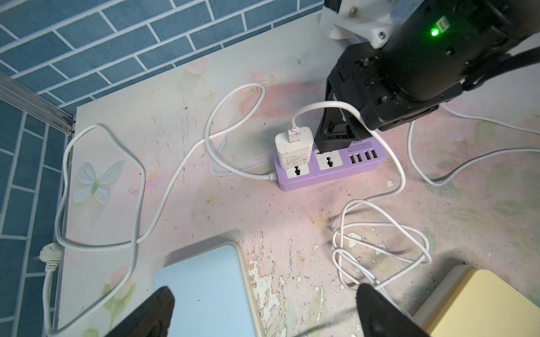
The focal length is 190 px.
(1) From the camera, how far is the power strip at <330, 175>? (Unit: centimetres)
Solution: 27.5 cm.
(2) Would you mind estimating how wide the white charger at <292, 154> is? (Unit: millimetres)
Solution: 43 mm.
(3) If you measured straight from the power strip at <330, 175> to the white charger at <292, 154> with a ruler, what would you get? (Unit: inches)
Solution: 3.1 in.
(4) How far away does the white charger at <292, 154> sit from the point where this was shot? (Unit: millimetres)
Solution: 233 mm.
